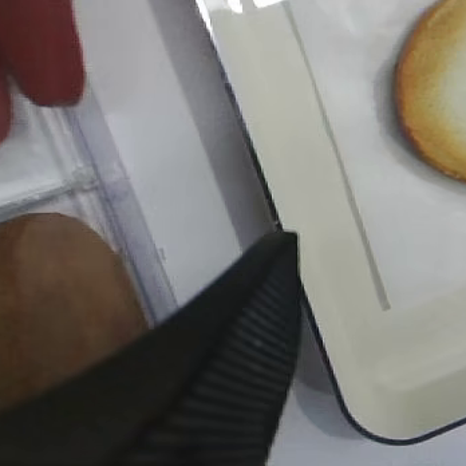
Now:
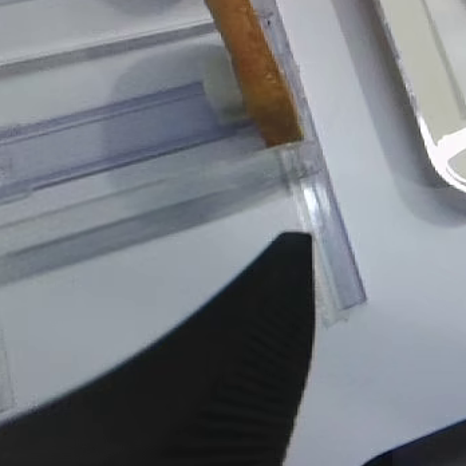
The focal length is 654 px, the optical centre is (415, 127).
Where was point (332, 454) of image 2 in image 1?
out of view
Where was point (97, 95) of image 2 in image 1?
out of view
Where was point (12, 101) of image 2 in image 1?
out of view
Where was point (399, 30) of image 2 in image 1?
[298, 190]
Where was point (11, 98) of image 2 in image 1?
out of view
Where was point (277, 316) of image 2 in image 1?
on the gripper
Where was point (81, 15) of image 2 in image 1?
out of view
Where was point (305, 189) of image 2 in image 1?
hidden
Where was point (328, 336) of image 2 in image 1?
out of view
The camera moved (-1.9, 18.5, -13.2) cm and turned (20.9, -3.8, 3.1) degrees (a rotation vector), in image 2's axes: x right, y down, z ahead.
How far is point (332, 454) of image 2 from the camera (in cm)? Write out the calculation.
Match in image 1: out of view, so can't triangulate
Depth ~ 32.0 cm
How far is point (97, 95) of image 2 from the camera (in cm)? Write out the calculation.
Match in image 1: out of view, so can't triangulate
Depth ~ 35.8 cm
